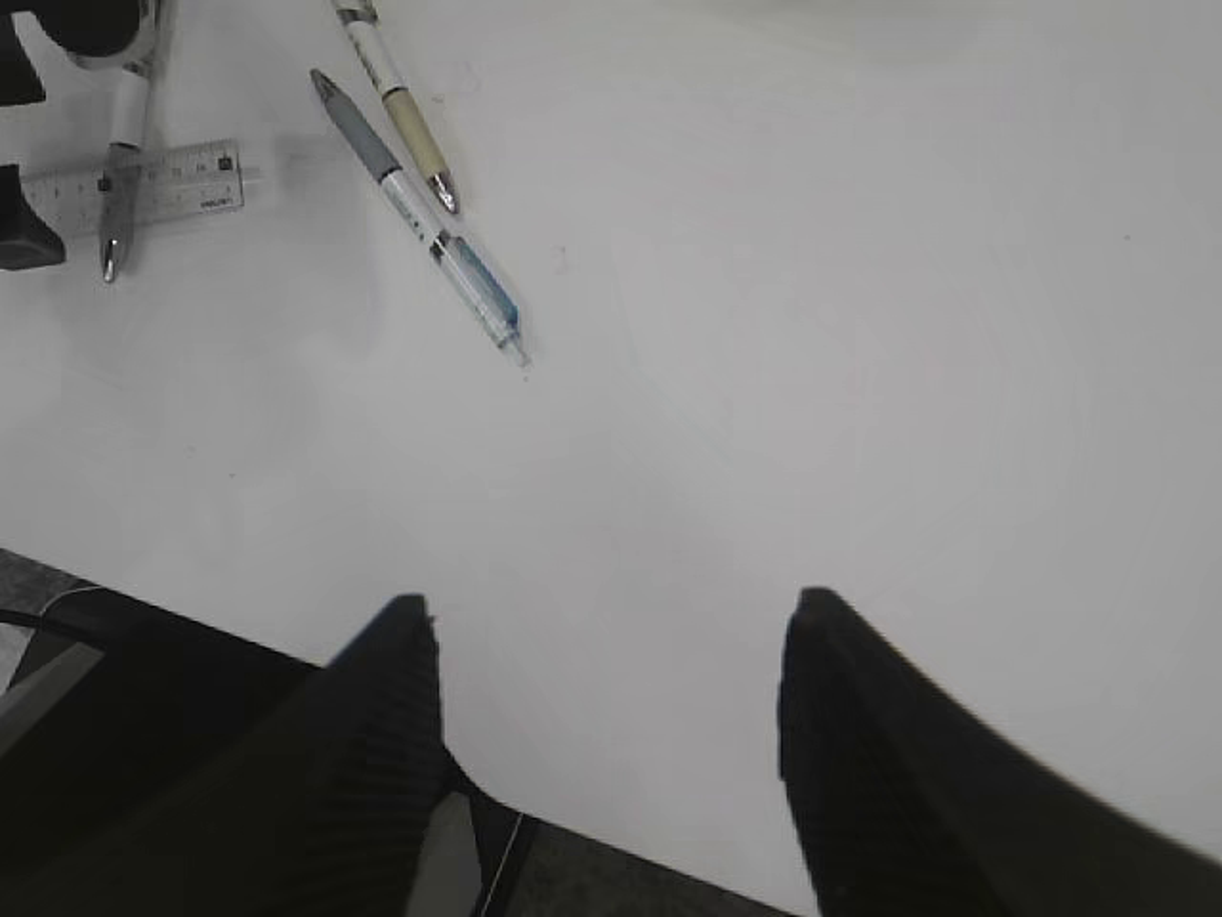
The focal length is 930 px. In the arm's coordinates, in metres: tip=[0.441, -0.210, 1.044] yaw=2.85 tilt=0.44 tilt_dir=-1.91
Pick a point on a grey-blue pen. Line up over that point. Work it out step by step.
Grey-blue pen: at (489, 304)
Spot straight below the gripper: (579, 494)
Error right in the picture ≈ -0.036 m
Error up in the picture ≈ 0.077 m
Picture right, in the arm's axes = (cos(yaw), sin(yaw)) = (cos(2.85), sin(2.85)) = (-0.958, 0.287)
Picture up, in the arm's axes = (-sin(yaw), cos(yaw)) = (-0.287, -0.958)
Move = error right * picture right + error up * picture up = -0.036 * (-0.958, 0.287) + 0.077 * (-0.287, -0.958) = (0.012, -0.084) m
Goal = tip + move = (0.441, -0.210) + (0.012, -0.084) = (0.453, -0.294) m
Length of the move = sqrt(0.012^2 + (-0.084)^2) = 0.085 m
Lined up before the move (within 0.02 m)? 0.085 >= 0.02, so no
